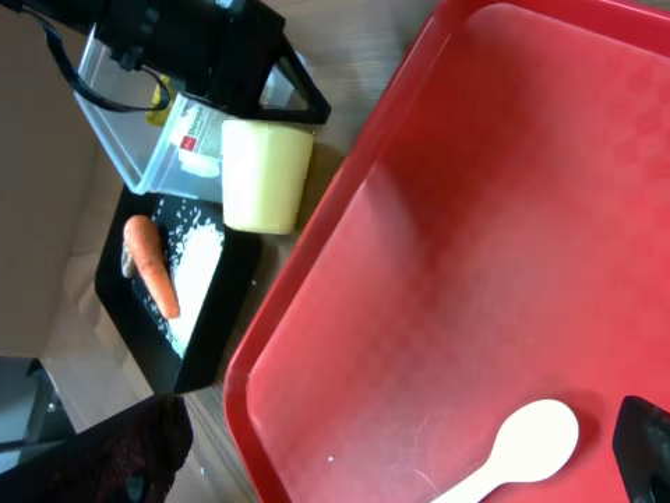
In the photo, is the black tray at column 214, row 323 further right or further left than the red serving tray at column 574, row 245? left
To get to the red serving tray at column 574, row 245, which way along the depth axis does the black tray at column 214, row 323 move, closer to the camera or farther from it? closer
